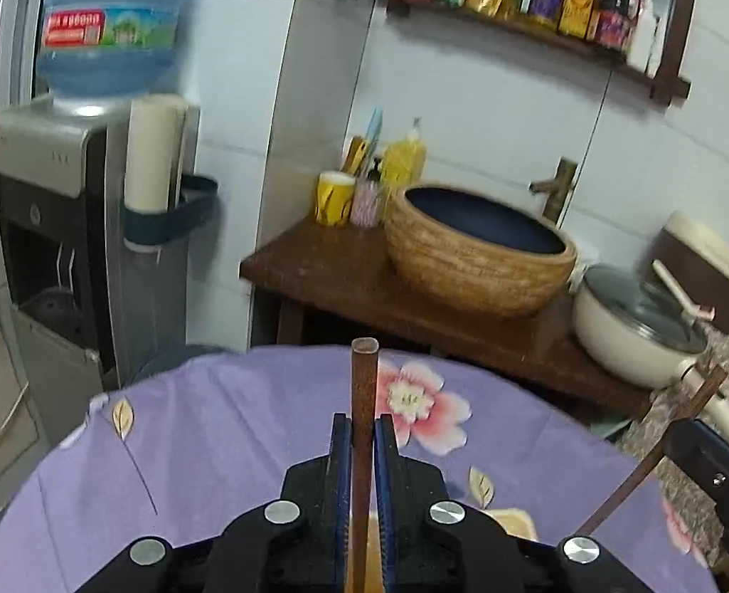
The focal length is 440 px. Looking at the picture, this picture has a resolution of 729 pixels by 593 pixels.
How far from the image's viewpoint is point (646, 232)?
958 mm

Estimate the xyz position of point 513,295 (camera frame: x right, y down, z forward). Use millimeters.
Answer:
(251, -3, 712)

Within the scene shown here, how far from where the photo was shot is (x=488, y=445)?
498mm

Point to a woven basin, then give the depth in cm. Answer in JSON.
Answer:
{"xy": [478, 255], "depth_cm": 67.8}

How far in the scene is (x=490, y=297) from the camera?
0.72 m

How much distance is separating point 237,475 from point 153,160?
45.1cm

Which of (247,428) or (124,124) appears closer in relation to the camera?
(247,428)

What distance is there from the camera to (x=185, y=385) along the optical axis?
0.47 meters

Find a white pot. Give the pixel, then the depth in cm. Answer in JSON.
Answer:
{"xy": [631, 337], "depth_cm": 62.1}

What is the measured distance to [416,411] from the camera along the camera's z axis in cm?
52.7

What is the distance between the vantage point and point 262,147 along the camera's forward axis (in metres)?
0.74

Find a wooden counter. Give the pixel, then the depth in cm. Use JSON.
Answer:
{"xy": [332, 273], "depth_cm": 80.1}

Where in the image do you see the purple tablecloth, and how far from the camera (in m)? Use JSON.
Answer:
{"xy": [218, 460], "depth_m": 0.396}

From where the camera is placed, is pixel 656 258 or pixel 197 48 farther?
pixel 656 258

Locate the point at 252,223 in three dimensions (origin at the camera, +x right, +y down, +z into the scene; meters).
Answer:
(-0.215, -0.142, 0.814)

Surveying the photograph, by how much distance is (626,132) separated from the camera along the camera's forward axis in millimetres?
876

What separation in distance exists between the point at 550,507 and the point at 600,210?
2.678 ft

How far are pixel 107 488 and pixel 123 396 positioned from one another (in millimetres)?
127

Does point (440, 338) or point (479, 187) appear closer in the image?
point (440, 338)

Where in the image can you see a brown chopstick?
(362,417)

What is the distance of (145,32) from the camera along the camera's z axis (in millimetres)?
540

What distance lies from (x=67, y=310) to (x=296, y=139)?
590 mm

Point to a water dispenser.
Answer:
(83,252)
